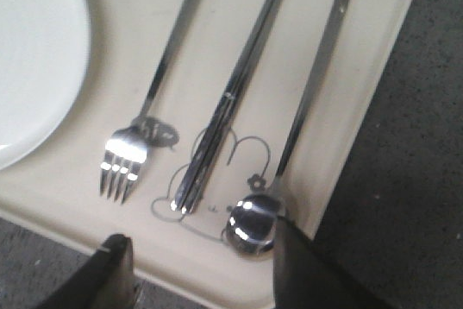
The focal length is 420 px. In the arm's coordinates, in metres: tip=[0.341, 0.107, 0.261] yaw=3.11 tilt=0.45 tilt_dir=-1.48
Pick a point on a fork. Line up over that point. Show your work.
Fork: at (127, 147)
Spot straight below the gripper: (221, 218)
Gap right in the image ≈ -0.057 m
Gap up in the image ≈ 0.046 m
Image right, in the arm's axes = (cos(yaw), sin(yaw)) = (cos(3.11), sin(3.11)) = (-1.000, 0.032)
Image up, in the arm's axes = (-sin(yaw), cos(yaw)) = (-0.032, -1.000)
Move = gap right × image right + gap up × image up = -0.057 × (-1.000, 0.032) + 0.046 × (-0.032, -1.000) = (0.056, -0.048) m
Target = tip + move = (0.341, 0.107) + (0.056, -0.048) = (0.397, 0.059) m
Length of the move = √(0.056² + (-0.048)²) = 0.074 m
Lined up to begin with (within 0.02 m)? 0.074 ≥ 0.02, so no
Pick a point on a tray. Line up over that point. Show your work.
Tray: at (46, 192)
Spot straight below the gripper: (221, 218)
Gap right in the image ≈ -0.110 m
Gap up in the image ≈ 0.019 m
Image right, in the arm's axes = (cos(yaw), sin(yaw)) = (cos(3.11), sin(3.11)) = (-1.000, 0.032)
Image up, in the arm's axes = (-sin(yaw), cos(yaw)) = (-0.032, -1.000)
Move = gap right × image right + gap up × image up = -0.110 × (-1.000, 0.032) + 0.019 × (-0.032, -1.000) = (0.109, -0.023) m
Target = tip + move = (0.341, 0.107) + (0.109, -0.023) = (0.450, 0.084) m
Length of the move = √(0.109² + (-0.023)²) = 0.111 m
Lined up to begin with (within 0.02 m)? 0.111 ≥ 0.02, so no
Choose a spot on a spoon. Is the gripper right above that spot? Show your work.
Spoon: at (249, 231)
Spot straight below the gripper: (221, 218)
Gap right in the image ≈ 0.017 m
Gap up in the image ≈ -0.007 m
Image right, in the arm's axes = (cos(yaw), sin(yaw)) = (cos(3.11), sin(3.11)) = (-1.000, 0.032)
Image up, in the arm's axes = (-sin(yaw), cos(yaw)) = (-0.032, -1.000)
Move = gap right × image right + gap up × image up = 0.017 × (-1.000, 0.032) + (-0.007) × (-0.032, -1.000) = (-0.017, 0.008) m
Target = tip + move = (0.341, 0.107) + (-0.017, 0.008) = (0.324, 0.115) m
Length of the move = √((-0.017)² + 0.008²) = 0.019 m
Lined up (within 0.02 m)? 0.019 < 0.02, so yes
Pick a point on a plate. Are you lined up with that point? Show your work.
Plate: at (8, 20)
Spot straight below the gripper: (221, 218)
Gap right in the image ≈ -0.131 m
Gap up in the image ≈ 0.129 m
Image right, in the arm's axes = (cos(yaw), sin(yaw)) = (cos(3.11), sin(3.11)) = (-1.000, 0.032)
Image up, in the arm's axes = (-sin(yaw), cos(yaw)) = (-0.032, -1.000)
Move = gap right × image right + gap up × image up = -0.131 × (-1.000, 0.032) + 0.129 × (-0.032, -1.000) = (0.127, -0.133) m
Target = tip + move = (0.341, 0.107) + (0.127, -0.133) = (0.468, -0.026) m
Length of the move = √(0.127² + (-0.133)²) = 0.184 m
Lined up (within 0.02 m)? 0.184 ≥ 0.02, so no
